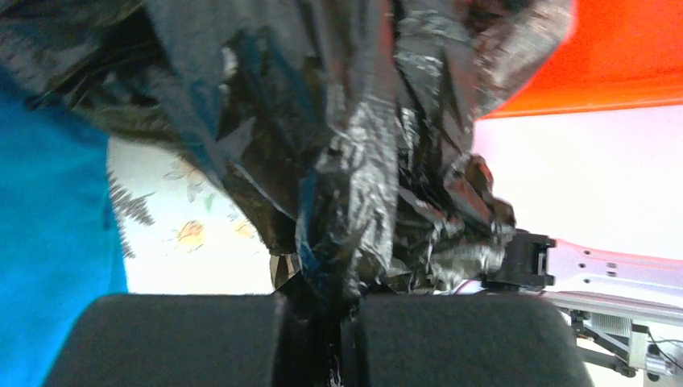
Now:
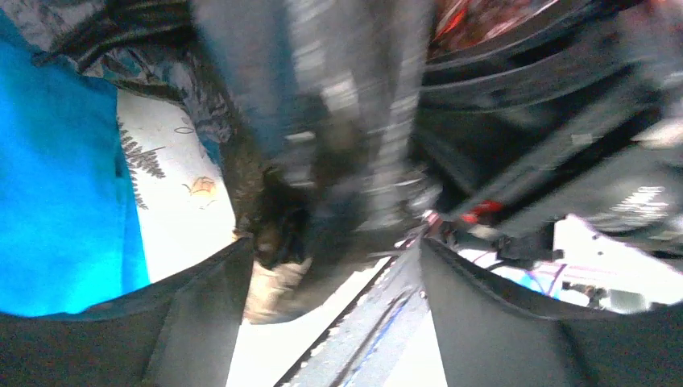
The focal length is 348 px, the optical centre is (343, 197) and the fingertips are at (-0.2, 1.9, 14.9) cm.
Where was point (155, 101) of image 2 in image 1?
[146, 149]
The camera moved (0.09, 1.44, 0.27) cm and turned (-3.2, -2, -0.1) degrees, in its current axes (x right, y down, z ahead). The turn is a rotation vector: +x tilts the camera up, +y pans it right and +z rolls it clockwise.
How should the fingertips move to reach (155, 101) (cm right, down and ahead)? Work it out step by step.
In image 1: (146, 149)
Lens distortion: small
Without the rotation = (146, 149) rotated by (3.2, 2, 0.1) degrees = (160, 130)
Disparity in y = 130 - 101 = 29 px
Pixels from centre = 130 - 197 = -67 px
Depth = (focal length * move down - pixels from centre * move ahead) / disparity = (348 * 1.44 - (-67) * 0.27) / 29 = (501.12 - (-18.09)) / 29 = 519.21 / 29 = 17.9 cm
Right of the camera = (x - centre x) * depth / focal length = (155 - 343) * 17.9 / 348 = -9.7 cm
Down from the camera = (y - centre y) * depth / focal length = (101 - 197) * 17.9 / 348 = -4.9 cm
From the fingertips = (right, down, depth) - fingertips = (-9.7, -4.9, 17.9) - (-0.2, 1.9, 14.9) = (-9.5, -6.8, 3.0) cm
Between the fingers? no
